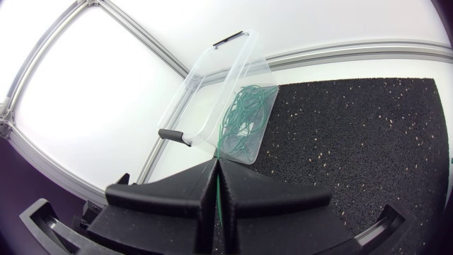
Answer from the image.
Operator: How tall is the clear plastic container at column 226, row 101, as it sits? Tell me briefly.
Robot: Its top is 181 mm up.
